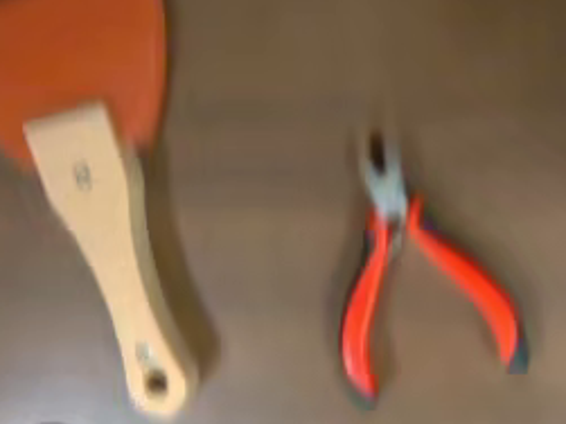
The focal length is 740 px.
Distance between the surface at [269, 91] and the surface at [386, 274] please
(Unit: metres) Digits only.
0.088
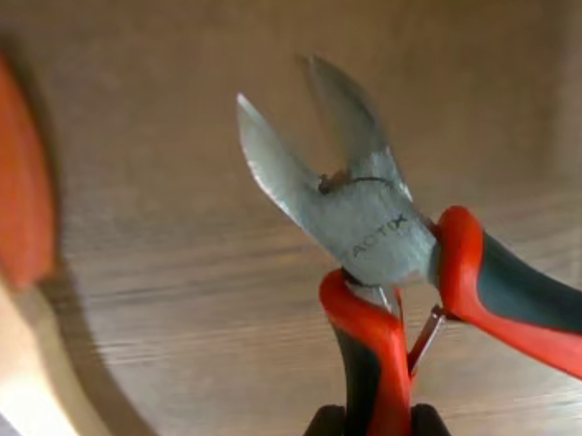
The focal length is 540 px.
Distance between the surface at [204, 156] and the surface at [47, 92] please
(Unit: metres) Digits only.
0.051
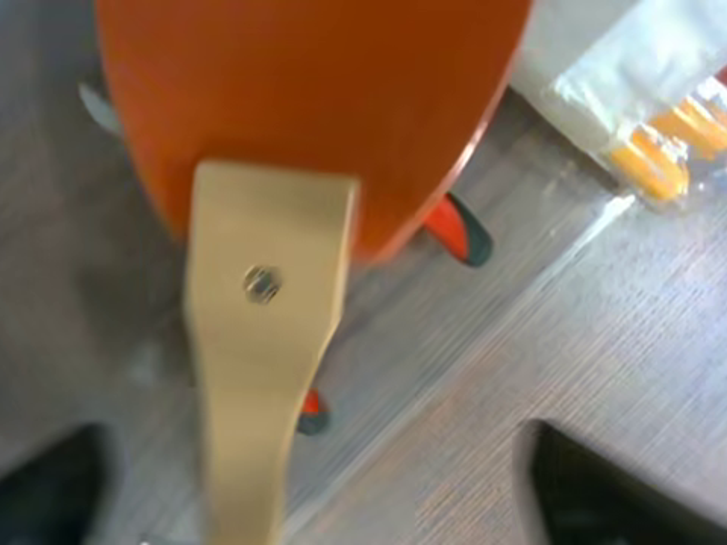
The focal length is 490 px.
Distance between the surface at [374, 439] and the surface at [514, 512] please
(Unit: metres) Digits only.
0.064
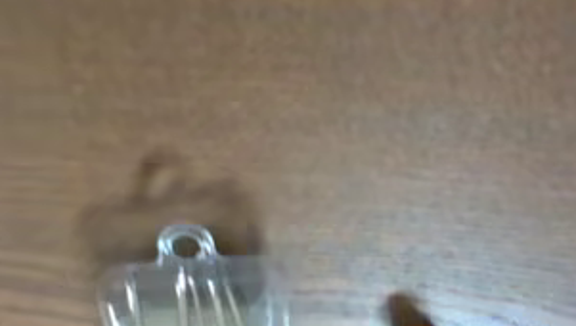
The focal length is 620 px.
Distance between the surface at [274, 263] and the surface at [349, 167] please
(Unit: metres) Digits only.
0.049
